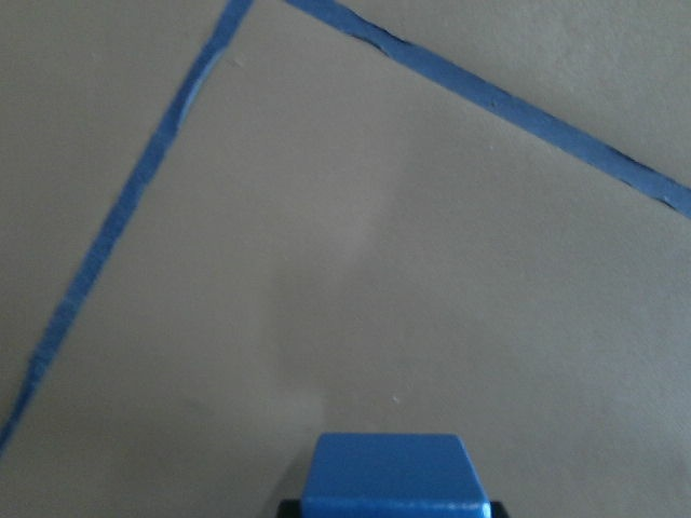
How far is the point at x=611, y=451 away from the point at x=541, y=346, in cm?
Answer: 4.9 centimetres or so.
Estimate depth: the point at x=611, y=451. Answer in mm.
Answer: The point at x=611, y=451 sits about 197 millimetres away.
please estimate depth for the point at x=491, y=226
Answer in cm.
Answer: It's 20.3 centimetres away.
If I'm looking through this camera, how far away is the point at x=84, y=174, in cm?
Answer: Estimated at 22.0 centimetres.
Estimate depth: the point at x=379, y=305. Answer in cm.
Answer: It's roughly 20.7 centimetres from the lens.
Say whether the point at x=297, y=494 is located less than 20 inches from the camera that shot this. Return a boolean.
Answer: true
